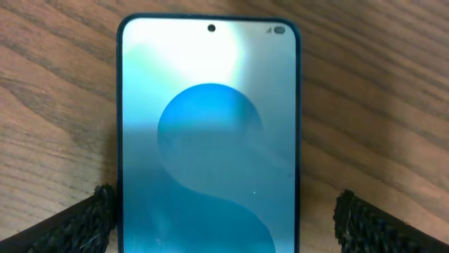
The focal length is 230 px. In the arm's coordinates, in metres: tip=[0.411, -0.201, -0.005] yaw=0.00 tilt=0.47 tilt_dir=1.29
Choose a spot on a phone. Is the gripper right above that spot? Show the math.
Phone: at (209, 140)
Spot straight below the gripper: (224, 207)
Error right in the image ≈ -0.007 m
Error up in the image ≈ 0.029 m
Image right, in the arm's axes = (cos(yaw), sin(yaw)) = (cos(0.00), sin(0.00)) = (1.000, 0.000)
Image up, in the arm's axes = (-sin(yaw), cos(yaw)) = (0.000, 1.000)
Move = error right × image right + error up × image up = -0.007 × (1.000, 0.000) + 0.029 × (0.000, 1.000) = (-0.007, 0.029) m
Target = tip + move = (0.411, -0.201) + (-0.007, 0.029) = (0.404, -0.172) m
Distance to move = √((-0.007)² + 0.029²) = 0.030 m
Lined up (within 0.02 m)? 0.030 ≥ 0.02, so no
